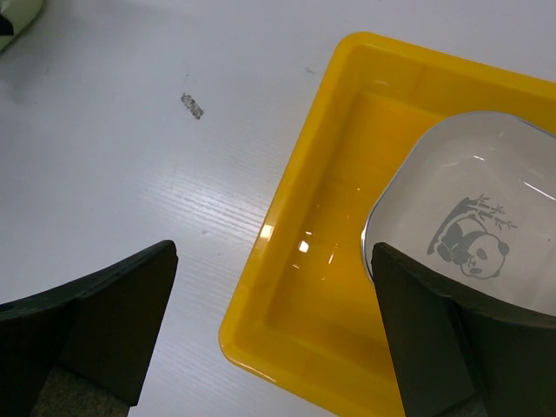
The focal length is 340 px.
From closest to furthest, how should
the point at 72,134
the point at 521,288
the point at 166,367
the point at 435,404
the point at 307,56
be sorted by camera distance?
the point at 435,404
the point at 521,288
the point at 166,367
the point at 307,56
the point at 72,134

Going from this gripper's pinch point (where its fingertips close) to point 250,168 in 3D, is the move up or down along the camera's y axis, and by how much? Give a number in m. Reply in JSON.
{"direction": "up", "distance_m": 0.051}

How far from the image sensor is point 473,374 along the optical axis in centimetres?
6.9

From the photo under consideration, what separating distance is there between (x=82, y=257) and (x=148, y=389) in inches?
5.20

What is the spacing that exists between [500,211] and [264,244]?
0.171m

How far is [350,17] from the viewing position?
0.305m

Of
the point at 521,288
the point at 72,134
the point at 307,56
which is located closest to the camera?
the point at 521,288

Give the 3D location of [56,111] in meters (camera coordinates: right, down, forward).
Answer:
(-0.233, -0.096, 0.343)

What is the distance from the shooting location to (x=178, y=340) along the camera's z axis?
28.6 centimetres

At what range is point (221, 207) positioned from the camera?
298 millimetres

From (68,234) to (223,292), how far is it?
6.45 inches

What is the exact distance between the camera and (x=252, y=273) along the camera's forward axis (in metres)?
0.223

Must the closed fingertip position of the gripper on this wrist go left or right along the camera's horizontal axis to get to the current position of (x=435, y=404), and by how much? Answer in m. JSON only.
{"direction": "right", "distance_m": 0.044}

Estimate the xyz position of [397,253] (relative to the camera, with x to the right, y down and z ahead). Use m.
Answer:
(0.041, 0.017, 0.125)

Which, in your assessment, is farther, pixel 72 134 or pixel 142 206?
pixel 72 134

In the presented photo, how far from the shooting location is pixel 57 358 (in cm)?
7.3

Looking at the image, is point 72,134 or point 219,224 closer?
point 219,224

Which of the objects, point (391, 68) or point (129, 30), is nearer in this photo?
point (391, 68)

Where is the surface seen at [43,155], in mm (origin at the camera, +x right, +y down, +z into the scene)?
(-243, -50, 338)

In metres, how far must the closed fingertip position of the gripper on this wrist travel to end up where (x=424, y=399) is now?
0.079

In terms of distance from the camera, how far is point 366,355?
259 millimetres

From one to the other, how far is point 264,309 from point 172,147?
16.9cm

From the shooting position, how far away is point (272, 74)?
0.310 meters

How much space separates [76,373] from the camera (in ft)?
0.263

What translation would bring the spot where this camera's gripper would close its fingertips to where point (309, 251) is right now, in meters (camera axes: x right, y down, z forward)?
(0.025, 0.018, 0.129)

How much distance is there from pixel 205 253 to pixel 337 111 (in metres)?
0.160

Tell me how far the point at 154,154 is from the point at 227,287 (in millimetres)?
142
